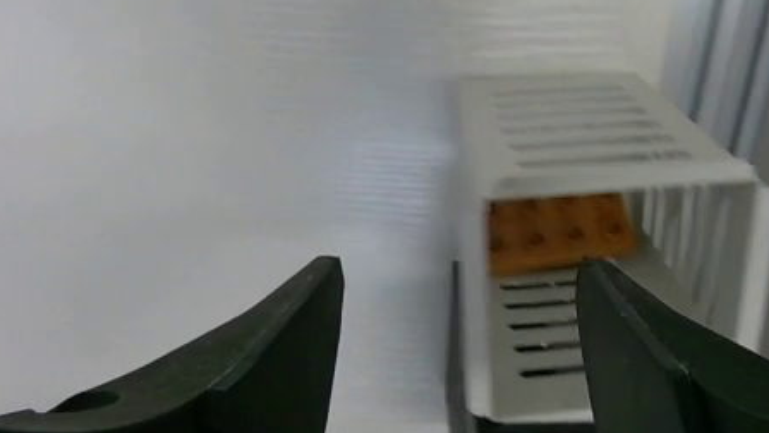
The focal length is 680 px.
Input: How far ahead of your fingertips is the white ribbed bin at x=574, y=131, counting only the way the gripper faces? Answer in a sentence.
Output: Measured along the approach axis, the fingertips are short of the white ribbed bin by 0.067 m.
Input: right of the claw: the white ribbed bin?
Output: Yes.
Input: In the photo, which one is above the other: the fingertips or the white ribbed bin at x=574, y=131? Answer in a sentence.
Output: The white ribbed bin at x=574, y=131 appears above the fingertips in the photo.
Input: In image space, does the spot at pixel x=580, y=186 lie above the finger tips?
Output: Yes.
